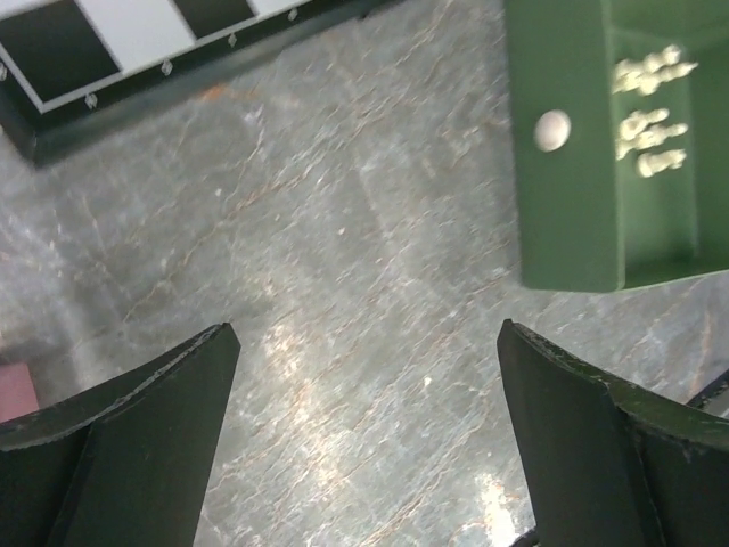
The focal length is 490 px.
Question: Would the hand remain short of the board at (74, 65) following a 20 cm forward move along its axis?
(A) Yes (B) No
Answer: B

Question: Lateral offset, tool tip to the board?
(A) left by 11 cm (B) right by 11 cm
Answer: A

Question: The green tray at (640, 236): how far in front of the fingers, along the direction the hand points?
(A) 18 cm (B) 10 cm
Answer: A

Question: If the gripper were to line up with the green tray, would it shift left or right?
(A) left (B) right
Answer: B

